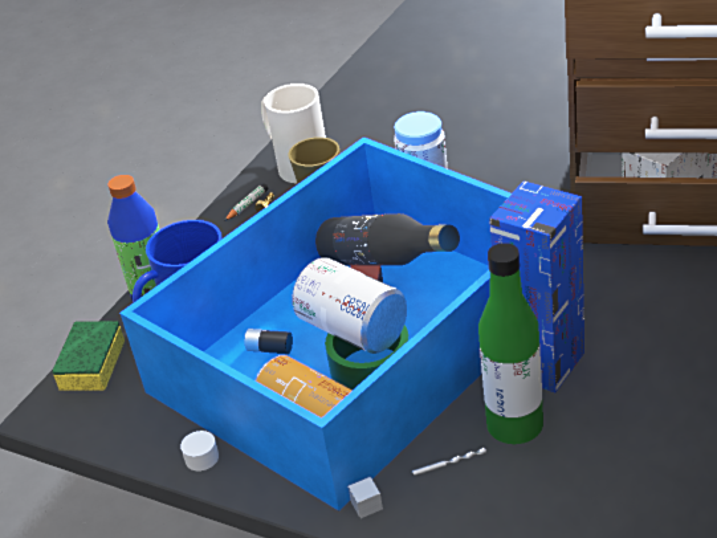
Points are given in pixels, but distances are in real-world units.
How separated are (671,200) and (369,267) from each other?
36.8 cm

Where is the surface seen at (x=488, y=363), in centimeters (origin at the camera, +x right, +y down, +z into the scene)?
(12.9, 9.4, 124.0)

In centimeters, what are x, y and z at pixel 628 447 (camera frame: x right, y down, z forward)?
(27.7, 18.3, 127.3)

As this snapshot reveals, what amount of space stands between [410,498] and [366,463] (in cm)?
5.7

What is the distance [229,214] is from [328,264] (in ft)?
1.10

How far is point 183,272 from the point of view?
139.8 centimetres

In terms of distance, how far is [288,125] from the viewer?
5.451 feet

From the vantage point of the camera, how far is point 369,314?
1308mm

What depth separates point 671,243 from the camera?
1500 millimetres

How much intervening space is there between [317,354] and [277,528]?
9.68 inches

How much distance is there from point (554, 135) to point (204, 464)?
717 mm

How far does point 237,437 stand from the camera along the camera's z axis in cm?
132.7

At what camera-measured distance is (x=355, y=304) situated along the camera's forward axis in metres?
1.32

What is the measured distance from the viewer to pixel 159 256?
4.930 ft

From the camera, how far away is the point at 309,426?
119.9 centimetres

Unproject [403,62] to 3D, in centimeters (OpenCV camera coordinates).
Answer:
(7.0, -32.2, 194.5)

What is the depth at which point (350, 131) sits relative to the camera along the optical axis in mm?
1807
